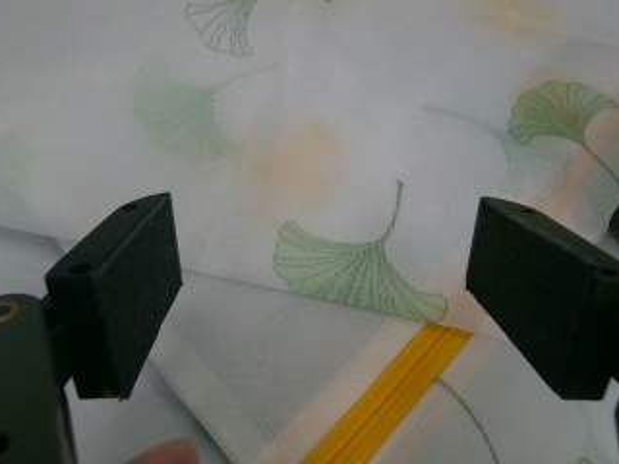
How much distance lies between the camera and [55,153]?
0.472 ft

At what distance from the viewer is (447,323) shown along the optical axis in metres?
0.132

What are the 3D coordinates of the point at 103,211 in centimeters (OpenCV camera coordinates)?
(-6.8, -0.7, 13.6)

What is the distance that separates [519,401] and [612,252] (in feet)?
0.236

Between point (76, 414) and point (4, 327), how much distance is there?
5.7cm

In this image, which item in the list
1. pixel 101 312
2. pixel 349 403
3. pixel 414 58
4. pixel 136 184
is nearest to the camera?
pixel 101 312

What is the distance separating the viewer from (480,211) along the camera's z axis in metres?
0.101

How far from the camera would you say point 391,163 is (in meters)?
0.161

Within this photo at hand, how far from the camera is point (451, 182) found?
16.0cm

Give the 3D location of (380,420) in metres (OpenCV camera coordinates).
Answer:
(0.019, 0.052, 0.115)

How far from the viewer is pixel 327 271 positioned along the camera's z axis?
135 mm

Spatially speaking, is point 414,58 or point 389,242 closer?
point 389,242

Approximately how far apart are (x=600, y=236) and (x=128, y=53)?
19.9 centimetres

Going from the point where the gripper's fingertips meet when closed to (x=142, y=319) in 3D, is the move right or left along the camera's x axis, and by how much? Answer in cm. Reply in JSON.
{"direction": "left", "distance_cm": 3.4}

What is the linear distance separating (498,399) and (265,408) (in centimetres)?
6.7

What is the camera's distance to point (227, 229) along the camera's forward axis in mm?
138

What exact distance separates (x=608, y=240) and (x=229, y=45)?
6.70 inches

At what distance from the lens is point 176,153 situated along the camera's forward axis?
0.151m

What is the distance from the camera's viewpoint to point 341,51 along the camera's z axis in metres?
0.189

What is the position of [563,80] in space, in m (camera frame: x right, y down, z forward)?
(0.118, -0.070, 0.197)

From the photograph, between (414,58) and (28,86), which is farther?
(414,58)

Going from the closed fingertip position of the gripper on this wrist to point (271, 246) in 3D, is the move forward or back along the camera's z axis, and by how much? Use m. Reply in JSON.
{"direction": "forward", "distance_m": 0.029}

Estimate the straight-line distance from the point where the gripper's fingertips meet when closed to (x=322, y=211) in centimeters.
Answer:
3.9

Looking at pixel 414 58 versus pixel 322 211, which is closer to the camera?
pixel 322 211

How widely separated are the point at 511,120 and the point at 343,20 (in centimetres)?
9.0

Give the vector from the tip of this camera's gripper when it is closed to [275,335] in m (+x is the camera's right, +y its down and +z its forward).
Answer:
(-0.011, 0.035, 0.015)

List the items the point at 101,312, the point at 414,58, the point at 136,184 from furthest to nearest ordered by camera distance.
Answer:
the point at 414,58 > the point at 136,184 > the point at 101,312
